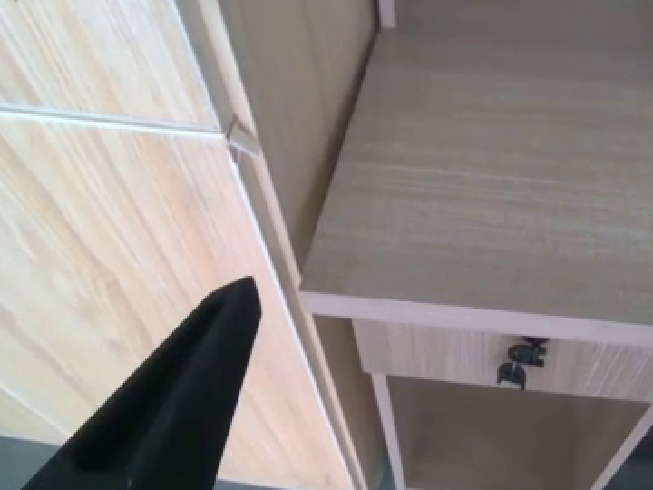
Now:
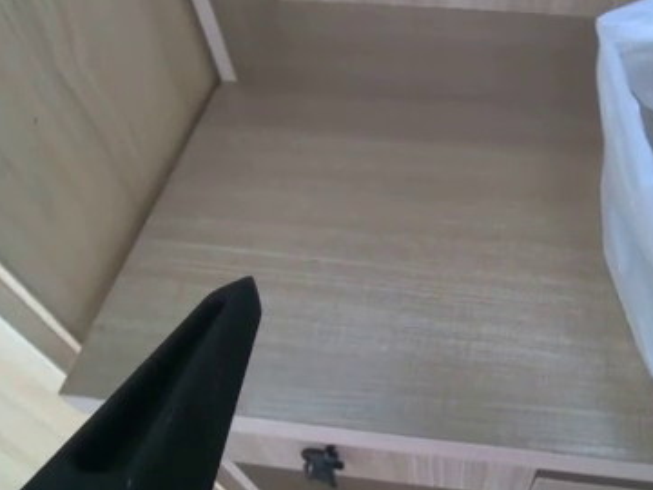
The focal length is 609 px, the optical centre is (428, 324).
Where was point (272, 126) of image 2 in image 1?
[439, 65]
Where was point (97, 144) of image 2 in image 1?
[315, 67]
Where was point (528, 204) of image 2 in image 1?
out of view
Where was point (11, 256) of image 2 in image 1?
[271, 158]
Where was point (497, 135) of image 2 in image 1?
[649, 75]
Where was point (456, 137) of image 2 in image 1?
[611, 76]
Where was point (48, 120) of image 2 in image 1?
[295, 37]
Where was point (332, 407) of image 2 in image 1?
[554, 300]
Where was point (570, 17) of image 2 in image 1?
out of view
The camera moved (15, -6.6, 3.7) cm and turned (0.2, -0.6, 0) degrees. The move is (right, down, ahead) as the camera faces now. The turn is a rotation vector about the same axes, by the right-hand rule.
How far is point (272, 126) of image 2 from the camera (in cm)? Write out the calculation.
In image 1: (439, 65)
Lens distortion: small
With the camera's turn undone = (439, 65) rotated by (-0.2, 0.6, 0) degrees = (445, 67)
Shift in x = 445 - 272 = 173 px
Pixels from centre = 445 - 428 = 17 px
Depth = (focal length * move right - pixels from centre * move ahead) / shift = (609 * 15 - 17 * 3.7) / 173 = (9135 - 62.9) / 173 = 9072.1 / 173 = 52.4 cm
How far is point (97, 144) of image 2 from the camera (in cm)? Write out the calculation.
In image 1: (315, 67)
Lens distortion: small
With the camera's turn undone = (315, 67) rotated by (-0.2, 0.6, 0) degrees = (322, 70)
Shift in x = 322 - 97 = 225 px
Pixels from centre = 322 - 428 = -106 px
Depth = (focal length * move right - pixels from centre * move ahead) / shift = (609 * 15 - (-106) * 3.7) / 225 = (9135 - (-392.2)) / 225 = 9527.2 / 225 = 42.3 cm
